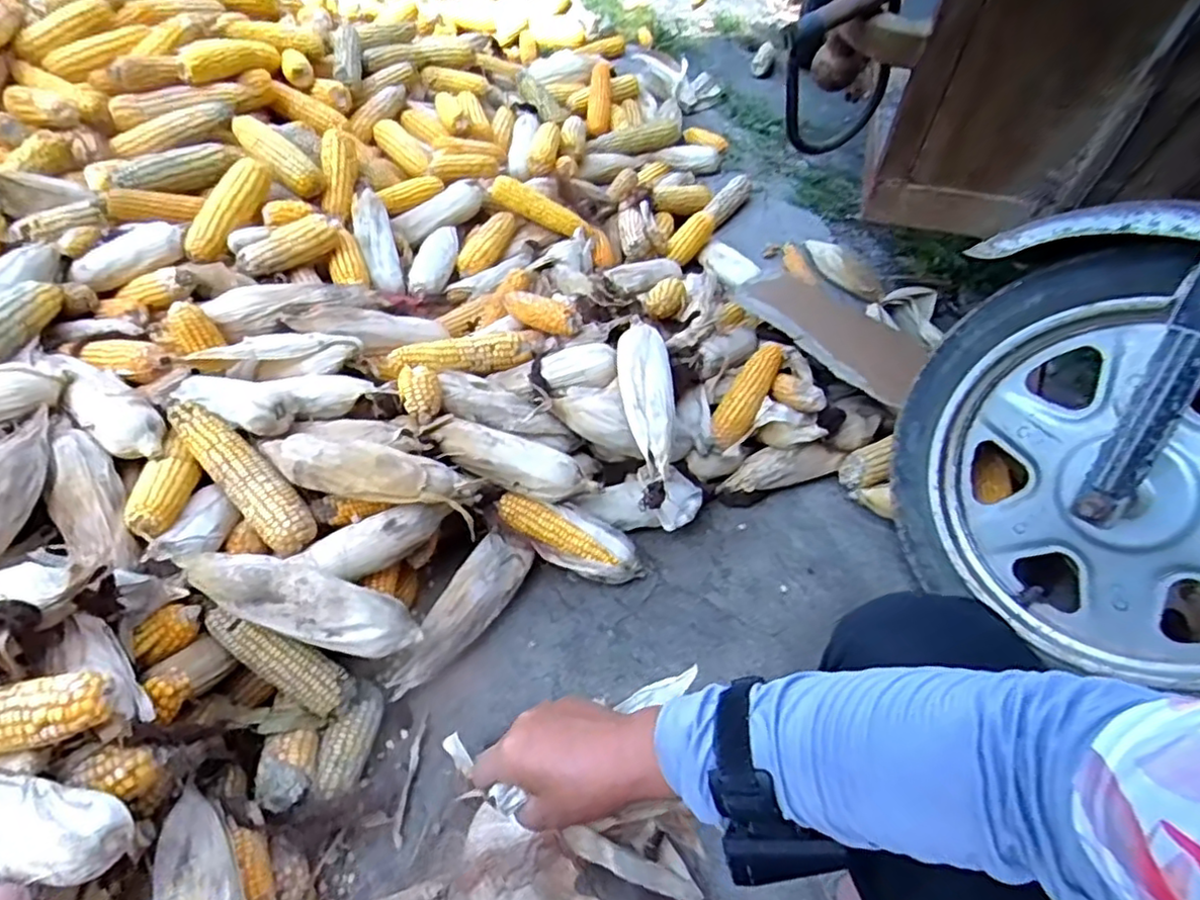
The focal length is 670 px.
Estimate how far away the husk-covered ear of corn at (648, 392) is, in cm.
82.2
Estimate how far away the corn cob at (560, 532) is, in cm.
80.1
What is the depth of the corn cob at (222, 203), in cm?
91.7
